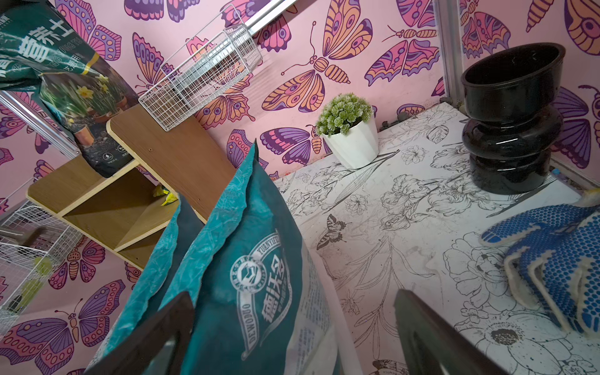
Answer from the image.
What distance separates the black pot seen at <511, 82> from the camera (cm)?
24.4 cm.
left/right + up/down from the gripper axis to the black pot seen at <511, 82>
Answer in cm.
It's 25.0 cm to the right and 7.7 cm up in the gripper's frame.
